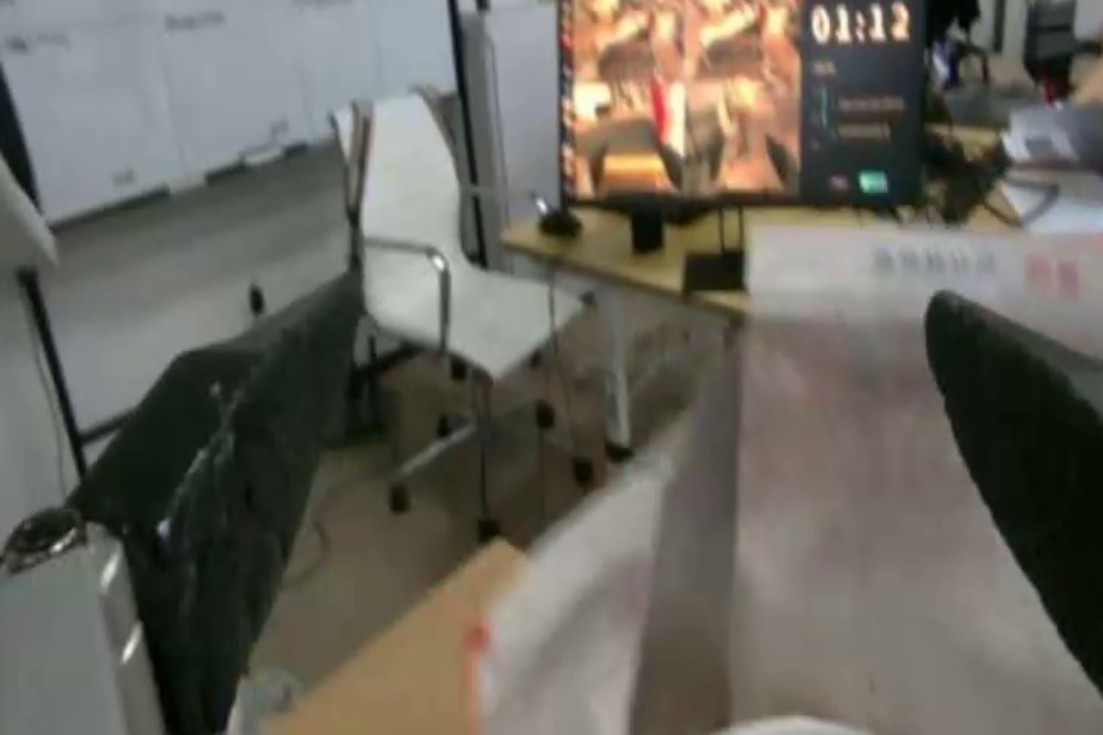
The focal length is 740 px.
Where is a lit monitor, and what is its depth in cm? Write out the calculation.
Pixel: (737, 58)
Edges: (558, 59), (924, 59)
Span in pixels = 924 - 558 = 366 px
Physical span ≈ 63.1 cm
Depth = focal length * physical span / span in pixels = 740 * 63.1 / 366 = 127.6 cm
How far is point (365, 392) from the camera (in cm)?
313.6
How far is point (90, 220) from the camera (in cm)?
230.1
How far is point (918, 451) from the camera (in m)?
0.386
